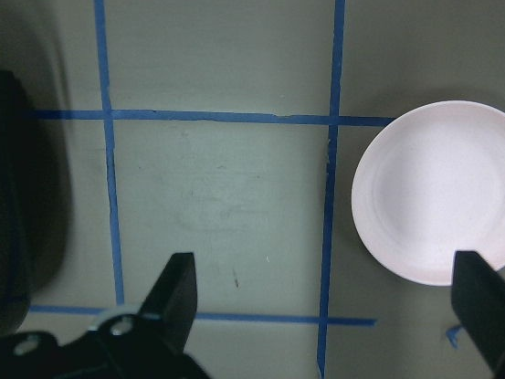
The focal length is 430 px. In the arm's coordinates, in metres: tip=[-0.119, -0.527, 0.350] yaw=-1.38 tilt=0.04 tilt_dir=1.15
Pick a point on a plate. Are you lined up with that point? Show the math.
Plate: pixel (449, 204)
Spot straight below the gripper: (318, 142)
Error right in the picture ≈ 0.140 m
Error up in the picture ≈ -0.069 m
Picture right, in the arm's axes = (cos(yaw), sin(yaw)) = (cos(-1.38), sin(-1.38)) = (0.190, -0.982)
Picture up, in the arm's axes = (-sin(yaw), cos(yaw)) = (0.982, 0.190)
Move = error right * picture right + error up * picture up = 0.140 * (0.190, -0.982) + (-0.069) * (0.982, 0.190) = (-0.041, -0.151) m
New position = tip + move = (-0.119, -0.527) + (-0.041, -0.151) = (-0.160, -0.678) m
Distance to move = sqrt((-0.041)^2 + (-0.151)^2) = 0.156 m
Lined up (within 0.02 m)? 0.156 >= 0.02, so no
